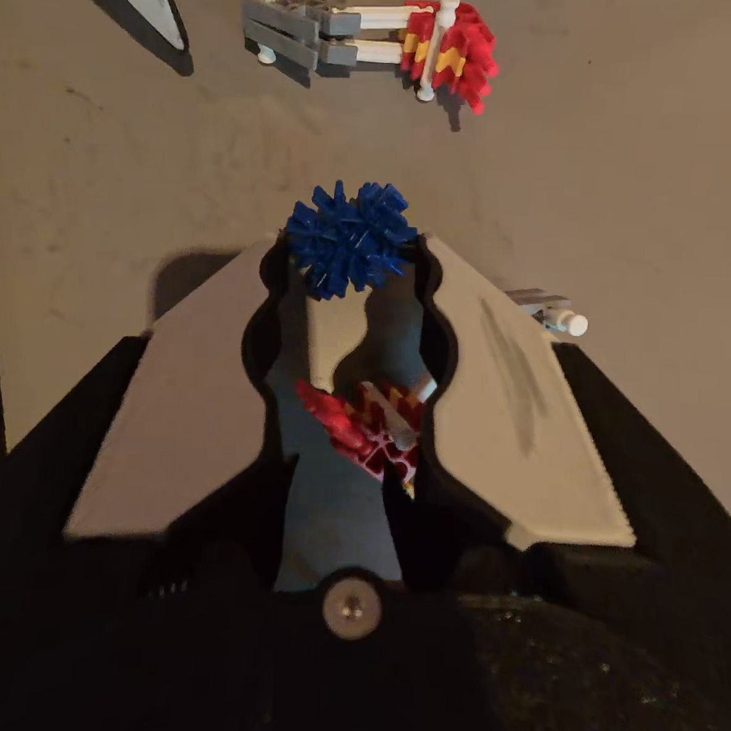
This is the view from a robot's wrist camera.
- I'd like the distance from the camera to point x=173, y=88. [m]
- About 0.155 m
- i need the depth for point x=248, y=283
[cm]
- About 10.7 cm
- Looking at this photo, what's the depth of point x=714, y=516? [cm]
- About 7.0 cm
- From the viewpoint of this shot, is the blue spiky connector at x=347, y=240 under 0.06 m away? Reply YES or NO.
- NO
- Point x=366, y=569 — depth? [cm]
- About 16.0 cm
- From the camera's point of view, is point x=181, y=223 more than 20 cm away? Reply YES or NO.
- NO
